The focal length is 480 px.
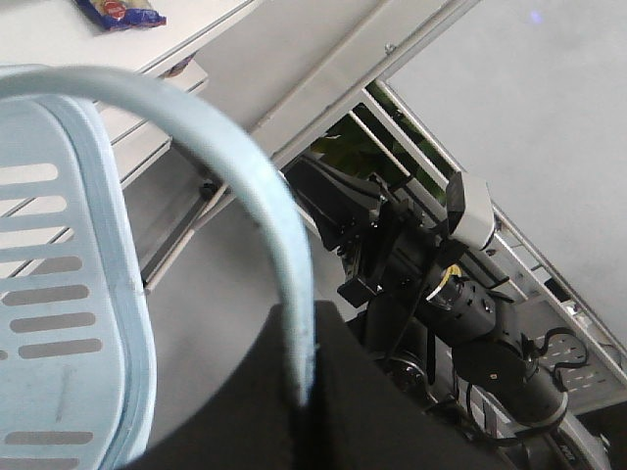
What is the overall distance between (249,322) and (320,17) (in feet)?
3.061

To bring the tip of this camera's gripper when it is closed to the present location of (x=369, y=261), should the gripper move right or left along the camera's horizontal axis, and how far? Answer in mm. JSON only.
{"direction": "right", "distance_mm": 52}

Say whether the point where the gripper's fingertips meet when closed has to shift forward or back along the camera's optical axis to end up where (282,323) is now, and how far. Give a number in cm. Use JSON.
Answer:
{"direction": "back", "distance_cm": 2.0}

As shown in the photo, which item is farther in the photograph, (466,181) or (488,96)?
(488,96)

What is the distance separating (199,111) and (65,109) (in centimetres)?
17.7

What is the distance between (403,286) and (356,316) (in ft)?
0.212

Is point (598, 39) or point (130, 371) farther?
point (598, 39)

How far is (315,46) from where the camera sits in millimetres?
1405

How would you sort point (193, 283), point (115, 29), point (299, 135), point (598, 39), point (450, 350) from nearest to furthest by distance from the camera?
point (450, 350)
point (115, 29)
point (598, 39)
point (299, 135)
point (193, 283)

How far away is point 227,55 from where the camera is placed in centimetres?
149.2

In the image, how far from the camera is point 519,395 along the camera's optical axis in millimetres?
408

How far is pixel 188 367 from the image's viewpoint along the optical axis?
1303 millimetres

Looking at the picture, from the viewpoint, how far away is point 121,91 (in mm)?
90

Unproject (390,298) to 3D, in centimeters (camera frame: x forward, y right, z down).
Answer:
(39.8, 7.3, 7.2)

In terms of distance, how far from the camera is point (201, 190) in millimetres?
1708

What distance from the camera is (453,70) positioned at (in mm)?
1012

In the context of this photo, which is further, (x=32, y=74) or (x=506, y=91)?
(x=506, y=91)

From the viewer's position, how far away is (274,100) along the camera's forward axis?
153.0cm

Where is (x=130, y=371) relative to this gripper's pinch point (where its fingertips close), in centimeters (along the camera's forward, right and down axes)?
(16.0, -9.8, 6.3)

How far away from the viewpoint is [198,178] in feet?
5.674

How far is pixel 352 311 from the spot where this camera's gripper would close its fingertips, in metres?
0.322

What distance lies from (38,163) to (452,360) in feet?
1.167

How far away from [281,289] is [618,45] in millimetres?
1064

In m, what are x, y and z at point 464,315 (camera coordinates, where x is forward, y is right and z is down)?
(0.391, 0.131, 0.085)

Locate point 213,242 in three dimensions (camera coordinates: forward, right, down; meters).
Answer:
(1.609, -0.293, 0.107)

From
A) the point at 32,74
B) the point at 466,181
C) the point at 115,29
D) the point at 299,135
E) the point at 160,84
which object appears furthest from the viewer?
the point at 299,135

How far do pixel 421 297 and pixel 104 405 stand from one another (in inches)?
9.28
